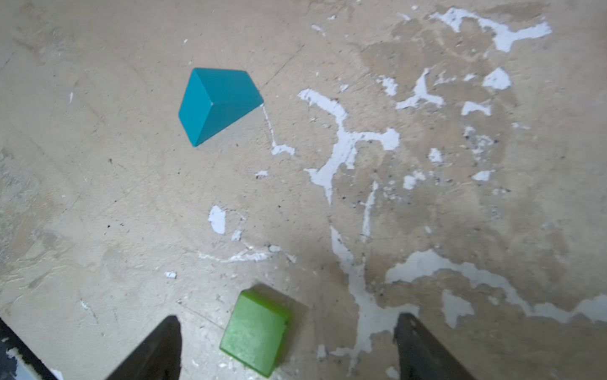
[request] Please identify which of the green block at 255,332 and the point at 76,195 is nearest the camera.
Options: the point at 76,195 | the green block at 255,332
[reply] the green block at 255,332
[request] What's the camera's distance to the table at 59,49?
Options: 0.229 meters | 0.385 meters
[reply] 0.229 meters
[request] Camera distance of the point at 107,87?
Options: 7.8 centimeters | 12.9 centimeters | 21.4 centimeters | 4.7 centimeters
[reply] 21.4 centimeters
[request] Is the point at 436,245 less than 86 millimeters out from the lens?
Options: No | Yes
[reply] No
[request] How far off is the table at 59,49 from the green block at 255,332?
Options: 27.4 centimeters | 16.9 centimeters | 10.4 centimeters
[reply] 27.4 centimeters
